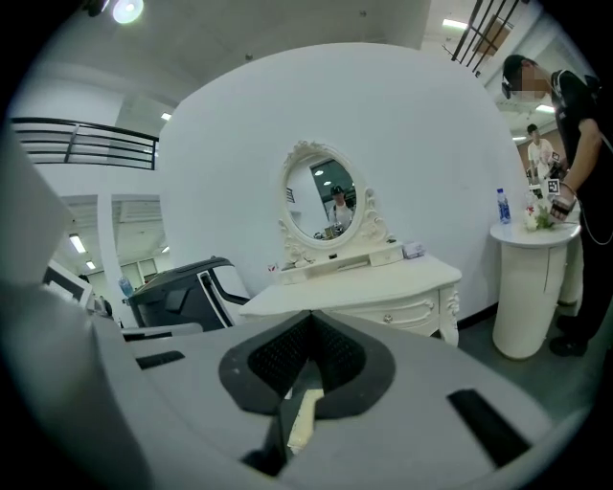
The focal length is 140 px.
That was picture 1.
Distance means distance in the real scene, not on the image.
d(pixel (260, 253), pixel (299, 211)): 0.414 m
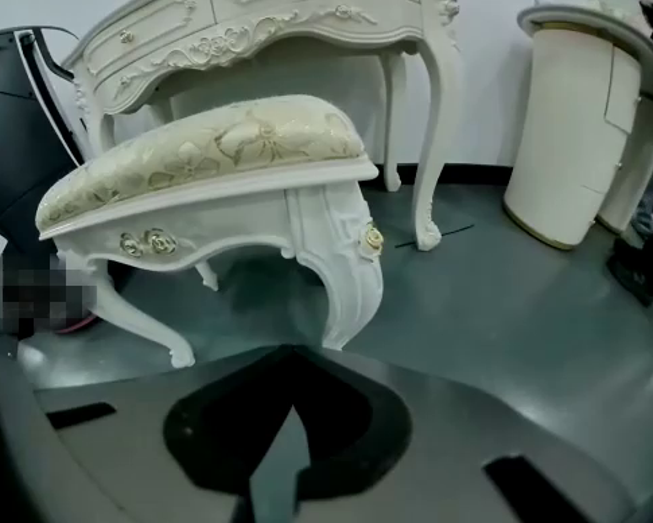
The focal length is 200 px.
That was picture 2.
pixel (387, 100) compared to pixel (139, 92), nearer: pixel (139, 92)
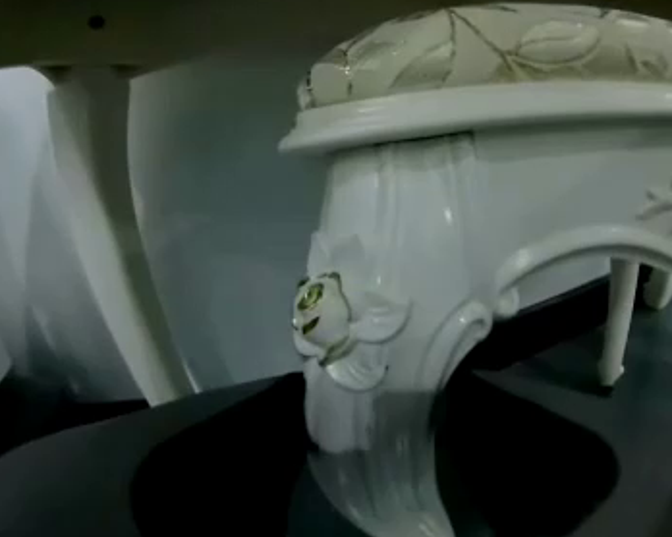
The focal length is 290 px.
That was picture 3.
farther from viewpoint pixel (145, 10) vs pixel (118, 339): pixel (118, 339)
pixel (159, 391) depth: 0.333 m
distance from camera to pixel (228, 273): 0.376 m
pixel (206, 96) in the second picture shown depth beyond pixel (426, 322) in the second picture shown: 0.100 m
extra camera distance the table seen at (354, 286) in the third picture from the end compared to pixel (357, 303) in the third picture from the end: 0.113 m
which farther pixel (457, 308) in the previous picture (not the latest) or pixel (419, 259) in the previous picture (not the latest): pixel (419, 259) in the previous picture (not the latest)
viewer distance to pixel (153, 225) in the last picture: 0.345 m
